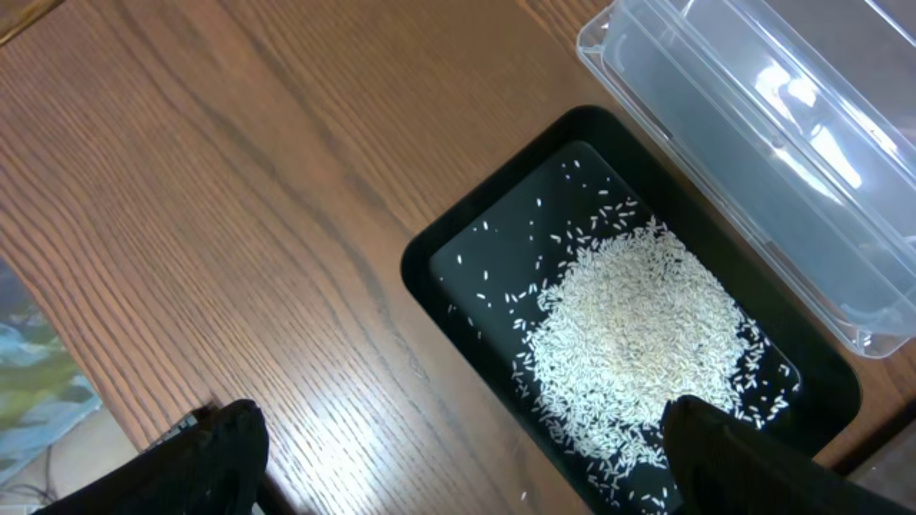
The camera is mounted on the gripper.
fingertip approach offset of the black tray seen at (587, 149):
287 mm.
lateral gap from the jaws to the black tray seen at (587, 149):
Right 97 mm.
